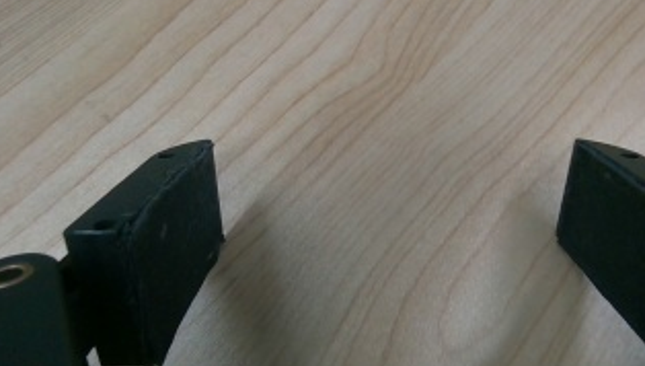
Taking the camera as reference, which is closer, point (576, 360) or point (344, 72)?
point (576, 360)

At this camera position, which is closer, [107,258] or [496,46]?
[107,258]

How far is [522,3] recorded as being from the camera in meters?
0.13

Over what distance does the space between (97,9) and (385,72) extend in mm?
91

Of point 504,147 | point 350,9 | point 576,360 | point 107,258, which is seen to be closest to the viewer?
point 107,258

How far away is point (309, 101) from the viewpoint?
12.0 cm

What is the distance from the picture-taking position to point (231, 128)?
0.12m

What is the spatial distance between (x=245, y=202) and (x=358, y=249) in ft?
0.10

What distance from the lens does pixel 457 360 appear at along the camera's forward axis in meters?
0.09

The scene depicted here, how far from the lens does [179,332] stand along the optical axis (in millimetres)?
101

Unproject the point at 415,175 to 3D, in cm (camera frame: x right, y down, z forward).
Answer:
(2.3, -0.2, 10.8)

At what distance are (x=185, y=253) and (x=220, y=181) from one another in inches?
1.31

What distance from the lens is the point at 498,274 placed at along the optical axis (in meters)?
0.10

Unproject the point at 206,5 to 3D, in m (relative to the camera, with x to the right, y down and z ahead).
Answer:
(-0.035, -0.054, 0.138)

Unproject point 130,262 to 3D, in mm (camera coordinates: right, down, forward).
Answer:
(-28, 11, 67)

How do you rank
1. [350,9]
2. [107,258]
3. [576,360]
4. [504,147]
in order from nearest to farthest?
[107,258] → [576,360] → [504,147] → [350,9]

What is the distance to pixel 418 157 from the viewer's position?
0.11 meters

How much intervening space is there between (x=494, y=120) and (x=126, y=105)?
99mm

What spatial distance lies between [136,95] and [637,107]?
13.4 centimetres

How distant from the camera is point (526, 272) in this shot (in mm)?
96

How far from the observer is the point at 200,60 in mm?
130

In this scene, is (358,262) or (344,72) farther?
(344,72)

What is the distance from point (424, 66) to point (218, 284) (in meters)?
0.08
